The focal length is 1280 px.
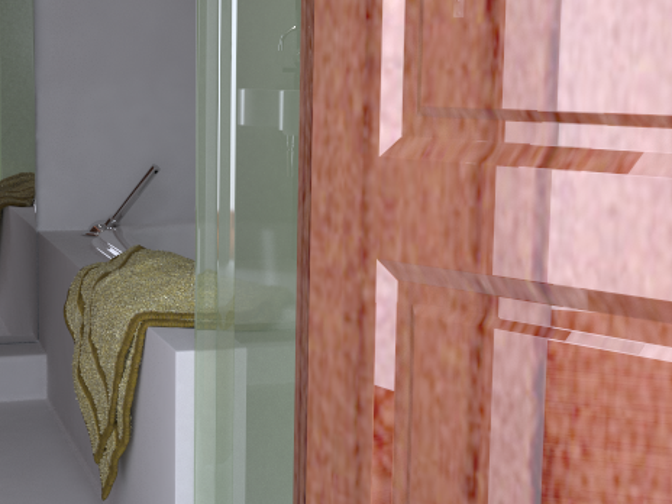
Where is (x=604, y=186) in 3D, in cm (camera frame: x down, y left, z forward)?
(-5, -20, 95)

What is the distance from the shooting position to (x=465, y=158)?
1.04 m

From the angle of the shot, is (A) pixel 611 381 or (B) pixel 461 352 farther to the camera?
(B) pixel 461 352

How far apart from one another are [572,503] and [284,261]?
82cm

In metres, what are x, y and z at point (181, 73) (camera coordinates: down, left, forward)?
(-0.53, 0.46, 3.85)

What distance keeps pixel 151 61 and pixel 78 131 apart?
29 cm

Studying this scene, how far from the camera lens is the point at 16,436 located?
10.7 feet

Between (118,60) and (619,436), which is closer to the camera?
(619,436)

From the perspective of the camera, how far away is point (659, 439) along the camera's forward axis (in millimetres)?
935

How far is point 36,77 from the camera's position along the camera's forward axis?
3.71m

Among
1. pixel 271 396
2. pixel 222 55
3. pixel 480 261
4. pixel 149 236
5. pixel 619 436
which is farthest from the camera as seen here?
pixel 149 236

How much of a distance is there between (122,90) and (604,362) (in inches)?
118

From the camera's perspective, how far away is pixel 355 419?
1154 millimetres

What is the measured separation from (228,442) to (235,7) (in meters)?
0.68

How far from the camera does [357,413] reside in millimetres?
1152

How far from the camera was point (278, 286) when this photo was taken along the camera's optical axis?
178 centimetres

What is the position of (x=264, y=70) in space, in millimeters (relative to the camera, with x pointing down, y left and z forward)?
(-256, 100, 1818)

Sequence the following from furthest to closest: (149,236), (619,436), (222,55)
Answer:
(149,236) > (222,55) > (619,436)

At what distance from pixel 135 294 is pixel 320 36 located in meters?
1.44

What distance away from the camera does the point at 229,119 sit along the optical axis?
1999mm

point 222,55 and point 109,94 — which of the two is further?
point 109,94

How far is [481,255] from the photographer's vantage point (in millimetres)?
1036

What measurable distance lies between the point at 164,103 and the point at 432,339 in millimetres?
2863
